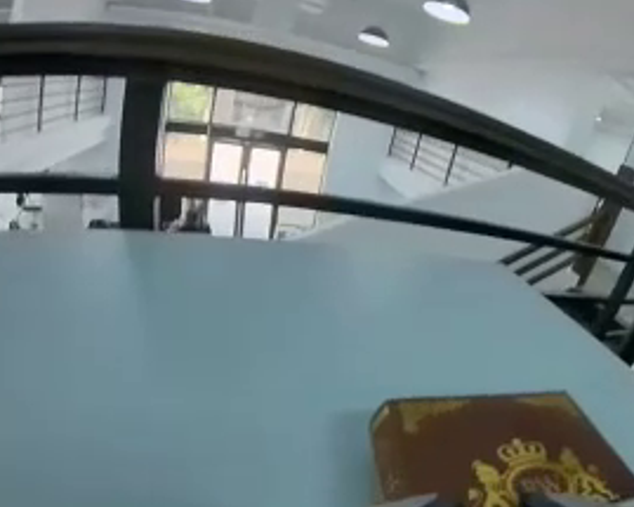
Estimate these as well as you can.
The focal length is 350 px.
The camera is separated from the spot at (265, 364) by twelve inches.
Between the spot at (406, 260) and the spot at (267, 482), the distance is seventeen inches.
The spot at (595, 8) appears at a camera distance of one hundred six inches.
